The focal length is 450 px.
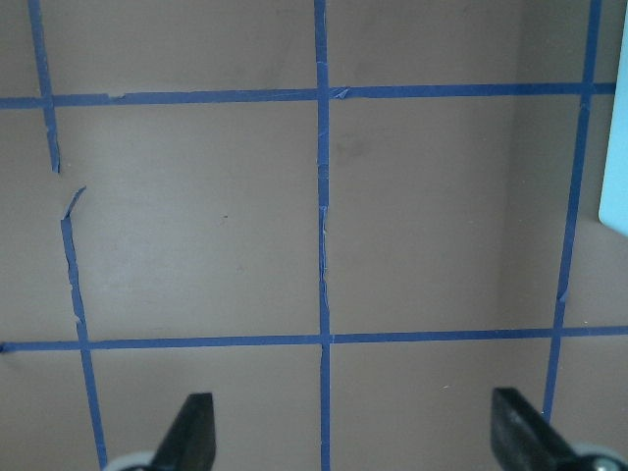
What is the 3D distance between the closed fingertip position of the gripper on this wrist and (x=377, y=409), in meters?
0.36

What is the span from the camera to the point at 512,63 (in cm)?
40.0

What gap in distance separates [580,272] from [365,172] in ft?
0.78

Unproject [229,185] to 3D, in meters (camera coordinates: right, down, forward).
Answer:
(-0.085, -0.044, 0.425)

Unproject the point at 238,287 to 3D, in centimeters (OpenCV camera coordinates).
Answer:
(-8.0, 5.5, 45.0)

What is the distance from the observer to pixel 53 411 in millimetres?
483

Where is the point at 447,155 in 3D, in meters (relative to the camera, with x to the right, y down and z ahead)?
(0.118, -0.071, 0.419)

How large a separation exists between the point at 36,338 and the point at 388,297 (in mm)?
360

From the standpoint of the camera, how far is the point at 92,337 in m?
0.46

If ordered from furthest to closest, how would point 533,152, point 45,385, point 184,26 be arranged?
point 45,385 → point 533,152 → point 184,26

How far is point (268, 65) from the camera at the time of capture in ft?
1.31

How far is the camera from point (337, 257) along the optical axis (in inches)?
17.45

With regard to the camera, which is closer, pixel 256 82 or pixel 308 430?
pixel 256 82

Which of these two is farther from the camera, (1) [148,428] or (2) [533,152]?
(1) [148,428]

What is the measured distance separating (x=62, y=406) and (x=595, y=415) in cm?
57.6

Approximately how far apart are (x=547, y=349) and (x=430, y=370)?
123mm

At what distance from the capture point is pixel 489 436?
497 millimetres

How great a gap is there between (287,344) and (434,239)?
7.20 inches

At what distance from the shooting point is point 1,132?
40.9 cm

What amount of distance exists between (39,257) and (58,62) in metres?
0.18

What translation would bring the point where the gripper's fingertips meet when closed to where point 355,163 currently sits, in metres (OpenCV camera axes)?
(0.022, -0.124, 0.261)

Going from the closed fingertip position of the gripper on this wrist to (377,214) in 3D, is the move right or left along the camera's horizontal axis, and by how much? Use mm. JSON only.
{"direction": "right", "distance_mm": 44}

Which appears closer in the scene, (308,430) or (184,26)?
(184,26)

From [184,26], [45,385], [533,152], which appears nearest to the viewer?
[184,26]

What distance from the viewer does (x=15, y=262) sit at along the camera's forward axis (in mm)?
440

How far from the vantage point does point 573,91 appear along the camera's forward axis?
406 millimetres

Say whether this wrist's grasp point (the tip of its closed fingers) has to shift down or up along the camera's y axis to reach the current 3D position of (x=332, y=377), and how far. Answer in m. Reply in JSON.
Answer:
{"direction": "down", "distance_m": 0.092}
